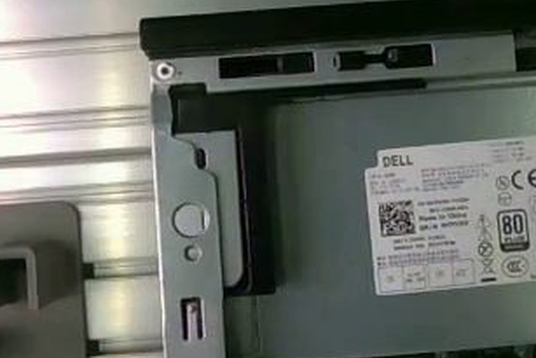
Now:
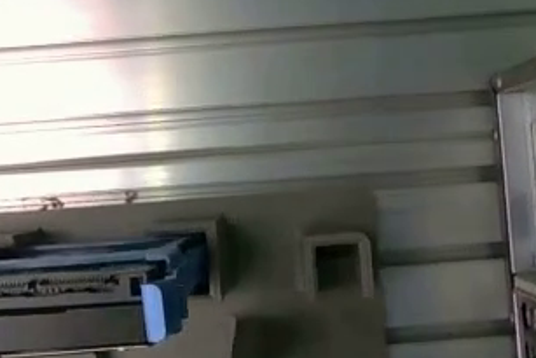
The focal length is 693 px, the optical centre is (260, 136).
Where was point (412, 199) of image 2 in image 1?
[118, 213]
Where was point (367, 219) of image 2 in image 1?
[68, 232]
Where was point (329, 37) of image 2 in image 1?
[39, 52]
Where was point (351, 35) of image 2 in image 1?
[62, 50]
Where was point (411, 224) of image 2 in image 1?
[116, 237]
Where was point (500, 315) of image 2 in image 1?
hidden
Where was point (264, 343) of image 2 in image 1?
out of view
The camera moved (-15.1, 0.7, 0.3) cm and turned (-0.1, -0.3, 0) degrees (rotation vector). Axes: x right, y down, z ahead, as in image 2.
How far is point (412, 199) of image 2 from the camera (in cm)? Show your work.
In image 1: (118, 213)
Lens distortion: small
Without the rotation = (118, 213) rotated by (0.1, 0.3, 0) degrees = (122, 212)
Parallax in x = 122 - 412 = -290 px
Pixels from centre = 122 - 260 = -138 px
Depth = (focal length * move right - pixels from centre * move ahead) / parallax = (693 * (-15.1) - (-138) * 0.3) / (-290) = (-10464.3 - (-41.4)) / (-290) = -10422.9 / (-290) = 35.9 cm
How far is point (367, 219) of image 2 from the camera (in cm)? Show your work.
In image 1: (68, 232)
Lens distortion: small
Without the rotation = (68, 232) rotated by (0.1, 0.3, 0) degrees = (72, 231)
Parallax in x = 72 - 367 = -295 px
Pixels from centre = 72 - 260 = -188 px
Depth = (focal length * move right - pixels from centre * move ahead) / parallax = (693 * (-15.1) - (-188) * 0.3) / (-295) = (-10464.3 - (-56.4)) / (-295) = -10407.9 / (-295) = 35.3 cm
